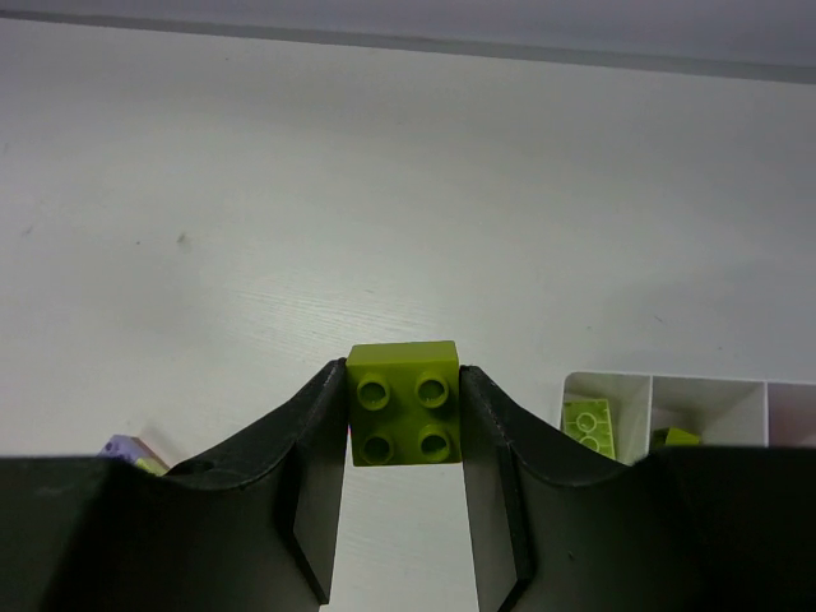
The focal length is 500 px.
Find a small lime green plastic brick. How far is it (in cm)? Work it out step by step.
Location: (403, 385)
Endpoints: (401, 343), (406, 465)
Size in pixels = √((406 − 401)² + (465 − 343)²) = 122 px
Physical size ≈ 3.5 cm
Depth = focal length × physical size ÷ size in pixels = 500 × 3.5 ÷ 122 = 14.3 cm
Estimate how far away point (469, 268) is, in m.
0.43
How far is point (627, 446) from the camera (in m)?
0.32
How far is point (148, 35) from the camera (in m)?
0.60
